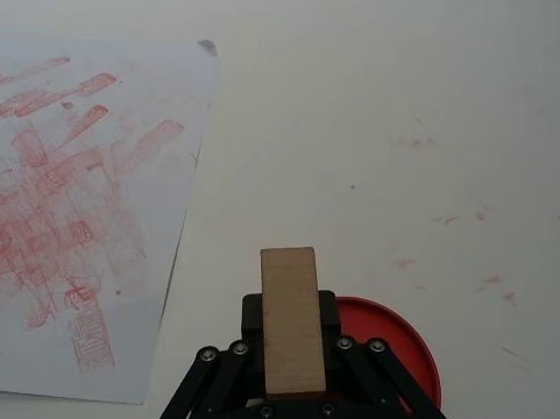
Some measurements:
[INFO] measured depth of the stamp at (289, 293): 6 in
[INFO] est. distance the stamp at (289, 293) to the surface at (247, 371): 1 in
[INFO] the surface at (442, 76) depth from viewpoint: 11 in
